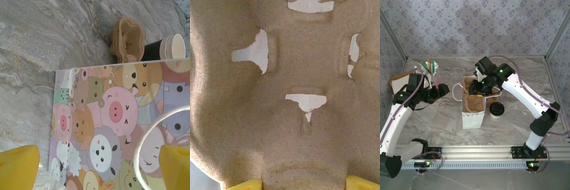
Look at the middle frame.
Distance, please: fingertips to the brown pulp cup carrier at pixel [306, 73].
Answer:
5.1 centimetres.
